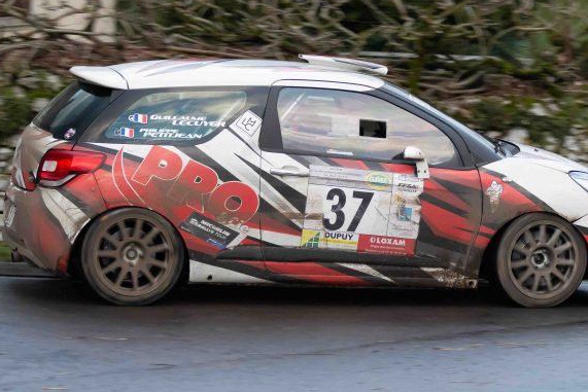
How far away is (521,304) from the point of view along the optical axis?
9289mm

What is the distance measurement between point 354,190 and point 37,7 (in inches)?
311

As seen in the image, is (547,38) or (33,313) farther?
(547,38)

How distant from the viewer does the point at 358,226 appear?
900cm

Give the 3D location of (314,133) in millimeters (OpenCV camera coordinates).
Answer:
(146, -444, 9099)

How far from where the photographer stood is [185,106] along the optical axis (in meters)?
9.05

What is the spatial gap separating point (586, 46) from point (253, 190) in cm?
698

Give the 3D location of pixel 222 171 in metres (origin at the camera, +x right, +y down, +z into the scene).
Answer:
(-0.49, -0.17, 8.92)

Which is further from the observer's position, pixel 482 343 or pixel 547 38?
pixel 547 38

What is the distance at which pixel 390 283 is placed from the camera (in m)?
9.15

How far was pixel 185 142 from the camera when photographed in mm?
8958

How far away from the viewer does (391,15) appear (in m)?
16.9

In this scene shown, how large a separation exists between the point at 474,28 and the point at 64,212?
6.89 meters

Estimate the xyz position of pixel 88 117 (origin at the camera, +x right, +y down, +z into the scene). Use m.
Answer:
(-1.43, -0.54, 9.02)

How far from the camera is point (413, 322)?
8.78 metres

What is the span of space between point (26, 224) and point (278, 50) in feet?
19.2

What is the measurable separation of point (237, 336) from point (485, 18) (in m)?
7.60

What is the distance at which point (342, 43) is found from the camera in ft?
47.5

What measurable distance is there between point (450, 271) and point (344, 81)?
156cm

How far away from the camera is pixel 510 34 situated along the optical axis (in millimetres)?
15043
